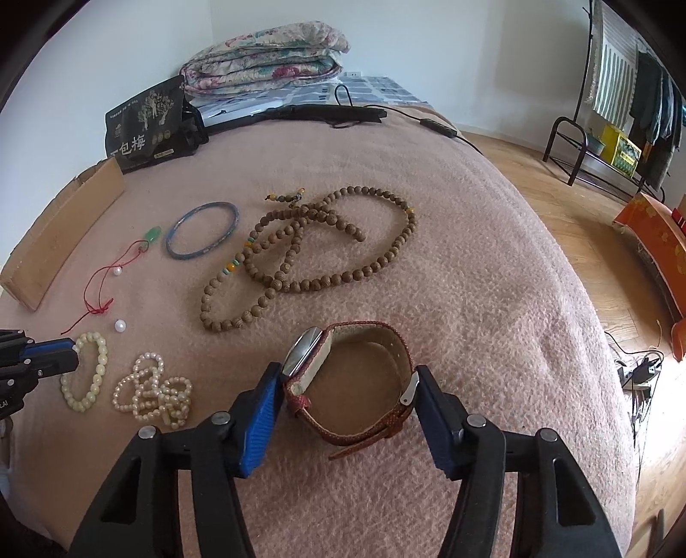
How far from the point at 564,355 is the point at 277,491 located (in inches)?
7.30

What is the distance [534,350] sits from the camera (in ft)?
0.431

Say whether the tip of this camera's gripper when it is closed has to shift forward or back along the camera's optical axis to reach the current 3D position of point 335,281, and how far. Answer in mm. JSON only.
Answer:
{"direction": "forward", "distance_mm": 28}

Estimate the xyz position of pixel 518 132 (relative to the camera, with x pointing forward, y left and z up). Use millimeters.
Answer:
(1293, -1232, 1178)

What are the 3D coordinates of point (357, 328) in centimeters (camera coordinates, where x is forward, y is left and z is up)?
(12.6, -0.6, -1.4)

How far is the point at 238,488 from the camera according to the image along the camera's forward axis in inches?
3.62

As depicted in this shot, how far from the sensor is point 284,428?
11.1 centimetres

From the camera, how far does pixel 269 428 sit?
0.292 feet

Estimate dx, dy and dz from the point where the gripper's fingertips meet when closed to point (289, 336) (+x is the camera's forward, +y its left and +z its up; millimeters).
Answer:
(12, 31, 16)

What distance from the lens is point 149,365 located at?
0.128 meters

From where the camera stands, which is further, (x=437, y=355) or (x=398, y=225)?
(x=398, y=225)

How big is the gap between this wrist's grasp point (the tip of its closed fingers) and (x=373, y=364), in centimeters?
1.4

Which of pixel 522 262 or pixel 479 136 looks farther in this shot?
pixel 479 136

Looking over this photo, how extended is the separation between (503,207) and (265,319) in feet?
0.794

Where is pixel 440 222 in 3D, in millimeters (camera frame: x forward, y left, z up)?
(199, -78, 62)

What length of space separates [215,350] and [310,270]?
0.254 ft

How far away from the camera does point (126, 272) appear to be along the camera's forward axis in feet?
0.575

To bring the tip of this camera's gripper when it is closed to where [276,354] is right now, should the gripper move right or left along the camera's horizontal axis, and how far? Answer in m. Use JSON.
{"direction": "left", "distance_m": 0.037}

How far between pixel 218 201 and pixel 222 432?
0.747ft

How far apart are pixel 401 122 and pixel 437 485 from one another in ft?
1.609

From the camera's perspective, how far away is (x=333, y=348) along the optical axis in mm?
134

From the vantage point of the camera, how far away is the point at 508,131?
1.316 metres

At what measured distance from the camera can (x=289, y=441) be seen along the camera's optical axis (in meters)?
0.108

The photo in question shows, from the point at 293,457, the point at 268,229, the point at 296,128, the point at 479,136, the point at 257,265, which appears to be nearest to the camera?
the point at 293,457

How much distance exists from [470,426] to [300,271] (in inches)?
5.25

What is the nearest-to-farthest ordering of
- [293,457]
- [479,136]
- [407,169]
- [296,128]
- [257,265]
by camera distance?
[293,457]
[257,265]
[407,169]
[296,128]
[479,136]

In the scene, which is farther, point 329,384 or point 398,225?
point 398,225
